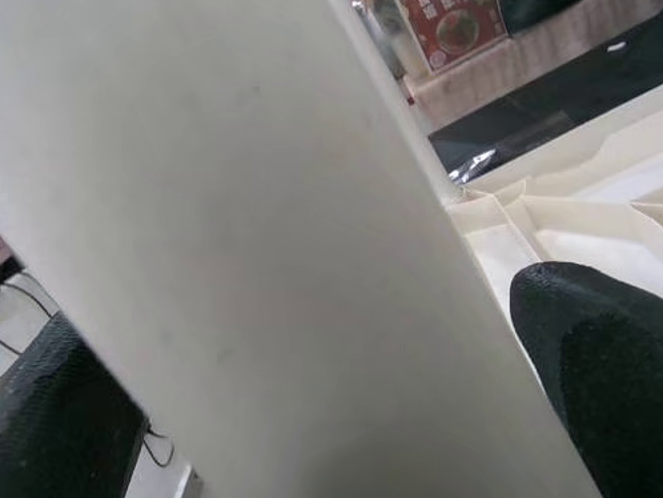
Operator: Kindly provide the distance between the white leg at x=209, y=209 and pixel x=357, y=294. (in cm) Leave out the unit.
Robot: 1.9
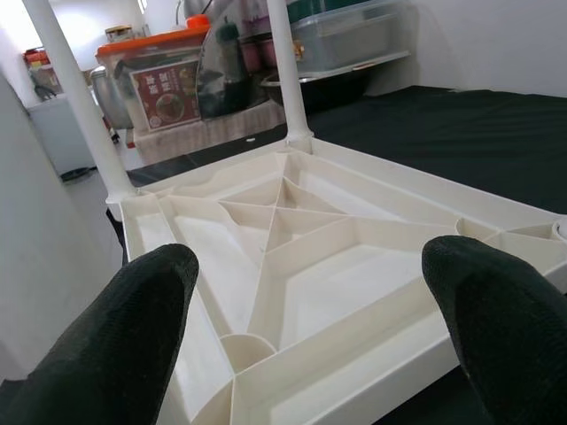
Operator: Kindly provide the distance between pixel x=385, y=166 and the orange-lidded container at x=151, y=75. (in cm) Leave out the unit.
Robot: 90.2
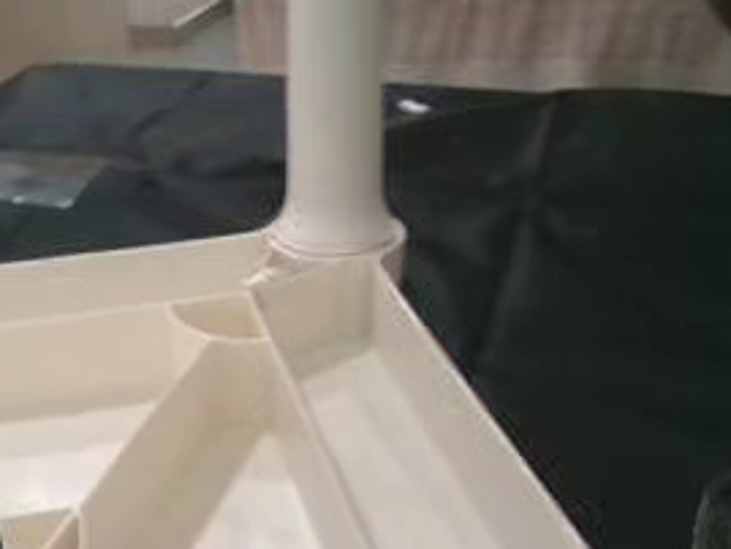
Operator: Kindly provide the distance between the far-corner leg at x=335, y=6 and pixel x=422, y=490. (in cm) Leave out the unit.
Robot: 16.2
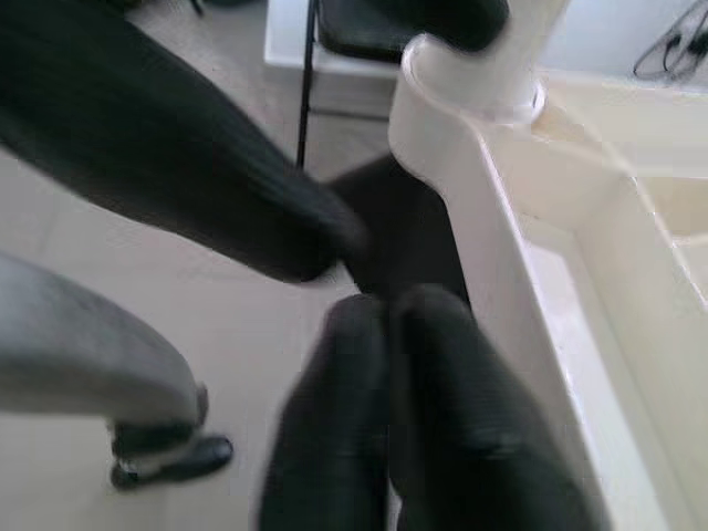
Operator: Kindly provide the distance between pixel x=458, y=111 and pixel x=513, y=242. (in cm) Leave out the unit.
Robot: 6.2
